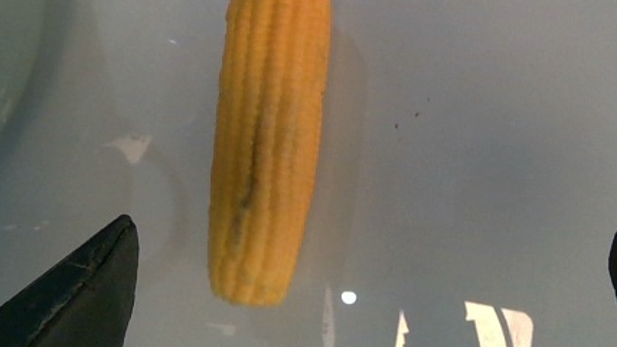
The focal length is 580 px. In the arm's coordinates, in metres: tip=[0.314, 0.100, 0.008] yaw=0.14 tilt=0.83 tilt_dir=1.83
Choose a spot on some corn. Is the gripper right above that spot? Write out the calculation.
Corn: pixel (268, 133)
Going straight down, the gripper lands at: (390, 271)
Error right in the image ~ -0.049 m
Error up in the image ~ 0.054 m
Image right, in the arm's axes = (cos(yaw), sin(yaw)) = (cos(0.14), sin(0.14)) = (0.990, 0.140)
Image up, in the arm's axes = (-sin(yaw), cos(yaw)) = (-0.140, 0.990)
Move = error right * image right + error up * image up = -0.049 * (0.990, 0.140) + 0.054 * (-0.140, 0.990) = (-0.056, 0.047) m
New position = tip + move = (0.314, 0.100) + (-0.056, 0.047) = (0.258, 0.147) m
Distance to move = sqrt((-0.056)**2 + 0.047**2) = 0.073 m
Lined up (within 0.02 m)? 0.073 >= 0.02, so no
